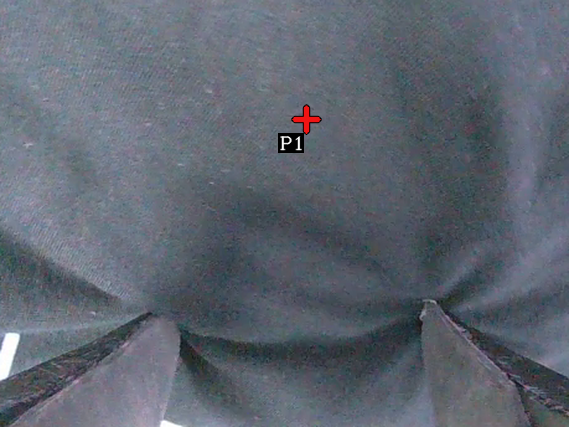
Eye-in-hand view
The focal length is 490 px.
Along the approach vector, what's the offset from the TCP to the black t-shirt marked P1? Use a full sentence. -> Looking down the gripper's axis, the fingertips are behind the black t-shirt marked P1 by 1.4 cm.
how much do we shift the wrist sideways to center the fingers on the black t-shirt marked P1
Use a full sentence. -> Seen from the wrist camera, the black t-shirt marked P1 is offset from the fingertips by 0.3 cm to the right.
